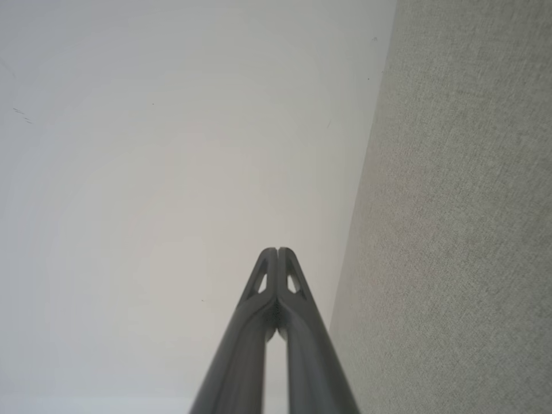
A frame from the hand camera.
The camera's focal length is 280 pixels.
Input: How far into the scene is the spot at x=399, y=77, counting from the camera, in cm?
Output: It's 28.0 cm away.
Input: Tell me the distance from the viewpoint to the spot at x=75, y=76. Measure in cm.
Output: Approximately 43.5 cm.
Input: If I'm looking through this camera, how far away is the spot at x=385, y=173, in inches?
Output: 12.0 in.
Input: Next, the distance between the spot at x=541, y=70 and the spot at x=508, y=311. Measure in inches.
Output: My estimate is 4.8 in.
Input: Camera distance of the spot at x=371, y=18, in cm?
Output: Looks like 46.2 cm.
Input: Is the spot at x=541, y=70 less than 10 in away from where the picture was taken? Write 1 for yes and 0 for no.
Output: 1
